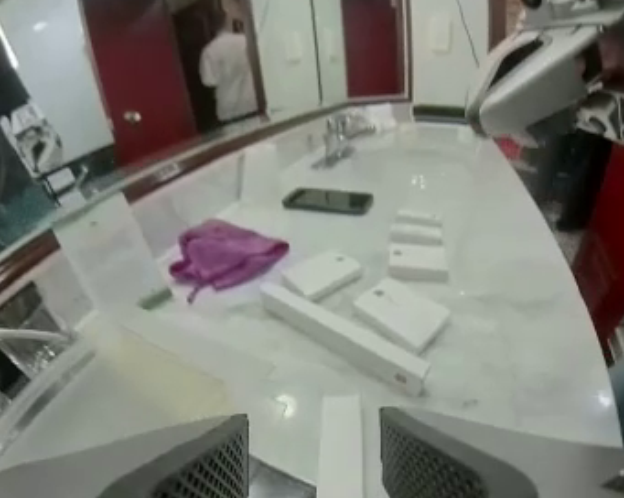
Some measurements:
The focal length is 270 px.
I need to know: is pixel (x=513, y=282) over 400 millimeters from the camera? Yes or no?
No.
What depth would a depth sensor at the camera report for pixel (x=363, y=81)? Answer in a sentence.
The camera is separated from pixel (x=363, y=81) by 1170 millimeters.
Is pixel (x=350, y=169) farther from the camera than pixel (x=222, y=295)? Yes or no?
Yes.
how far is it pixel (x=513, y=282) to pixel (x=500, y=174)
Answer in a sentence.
The 3D distance between pixel (x=513, y=282) and pixel (x=500, y=174) comes to 481 millimeters.
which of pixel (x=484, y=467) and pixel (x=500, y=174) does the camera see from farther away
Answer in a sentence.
Between pixel (x=484, y=467) and pixel (x=500, y=174), the one lying at greater depth is pixel (x=500, y=174).
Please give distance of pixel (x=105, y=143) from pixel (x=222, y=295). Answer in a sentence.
Measured point to point, pixel (x=105, y=143) and pixel (x=222, y=295) are 2468 millimeters apart.
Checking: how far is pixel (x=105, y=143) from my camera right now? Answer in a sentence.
The camera's distance to pixel (x=105, y=143) comes out to 1942 millimeters.
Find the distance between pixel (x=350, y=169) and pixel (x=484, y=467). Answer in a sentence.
The real-world distance between pixel (x=350, y=169) and pixel (x=484, y=467) is approximately 720 millimeters.
